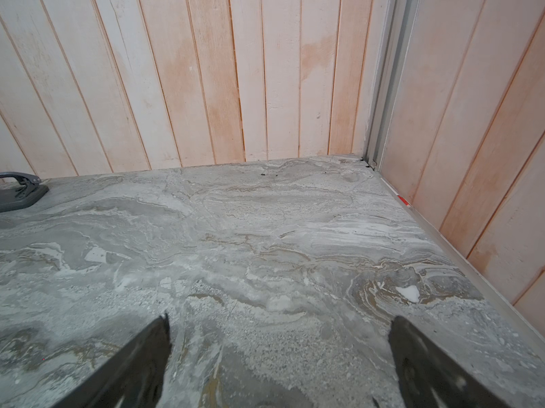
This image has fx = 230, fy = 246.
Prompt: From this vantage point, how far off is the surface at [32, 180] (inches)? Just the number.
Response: 15.7

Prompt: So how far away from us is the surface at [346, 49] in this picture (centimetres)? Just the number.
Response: 38.8

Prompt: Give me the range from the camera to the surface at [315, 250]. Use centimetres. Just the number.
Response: 27.5

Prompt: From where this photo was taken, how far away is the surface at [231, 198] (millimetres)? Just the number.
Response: 377

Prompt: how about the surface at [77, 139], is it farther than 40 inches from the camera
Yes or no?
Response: No.

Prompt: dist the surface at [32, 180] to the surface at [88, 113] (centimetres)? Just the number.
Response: 14.1

